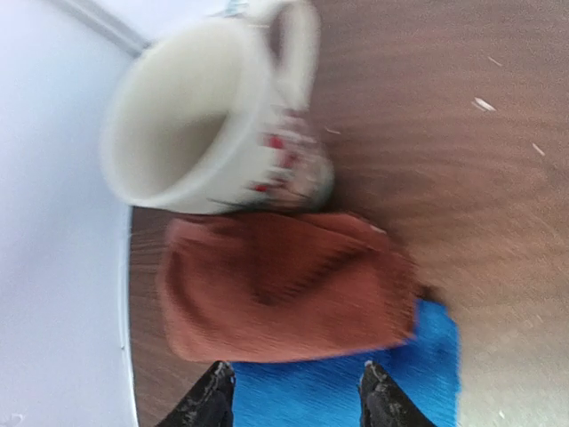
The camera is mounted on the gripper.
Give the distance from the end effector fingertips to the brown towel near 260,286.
Approximately 6.6 cm.
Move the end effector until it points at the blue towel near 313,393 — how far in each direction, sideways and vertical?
Right: 1.2 cm, down: 7.8 cm.
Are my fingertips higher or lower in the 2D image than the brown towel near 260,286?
Lower.
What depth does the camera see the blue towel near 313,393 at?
Approximately 16.5 cm.
